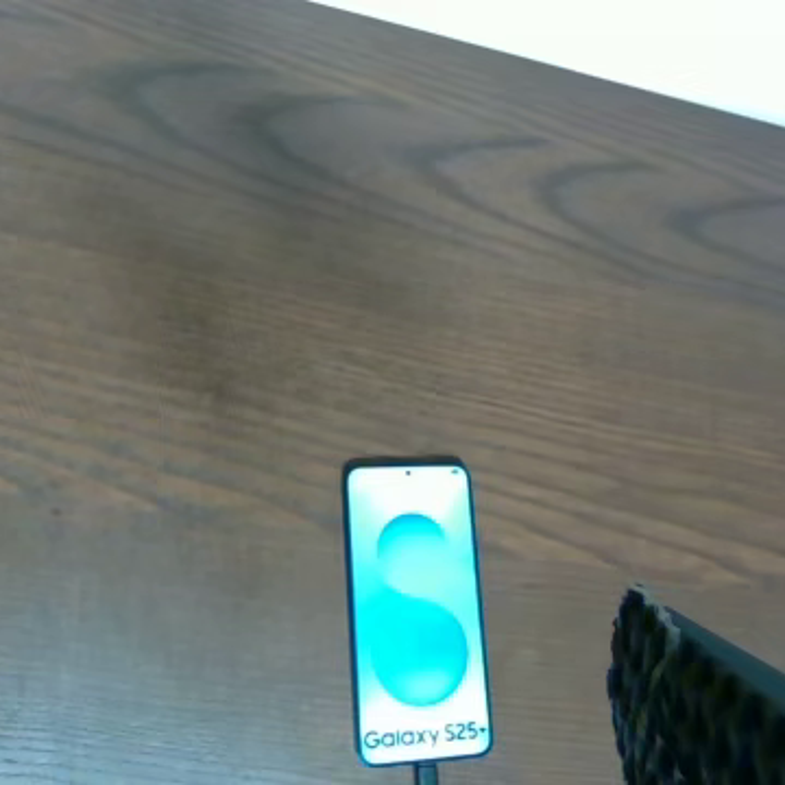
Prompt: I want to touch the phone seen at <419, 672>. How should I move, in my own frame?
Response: Right by 0.063 m, then down by 0.230 m, then forward by 0.205 m

